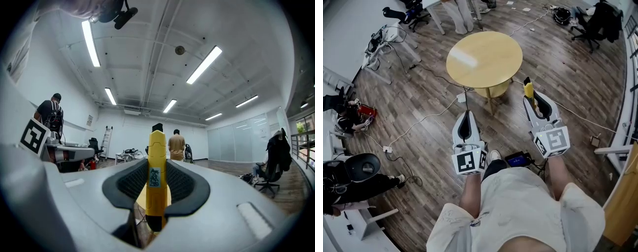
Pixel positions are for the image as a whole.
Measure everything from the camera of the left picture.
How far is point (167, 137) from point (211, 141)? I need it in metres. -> Close to 2.758 m.
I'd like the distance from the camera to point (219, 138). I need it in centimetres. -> It's 337.7 cm away.
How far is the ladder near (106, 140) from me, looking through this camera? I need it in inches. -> Somewhere near 124.5 in.
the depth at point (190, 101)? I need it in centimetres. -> It's about 292.3 cm away.
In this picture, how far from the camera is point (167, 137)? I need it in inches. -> Roughly 149.7 in from the viewpoint.
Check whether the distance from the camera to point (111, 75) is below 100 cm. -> no
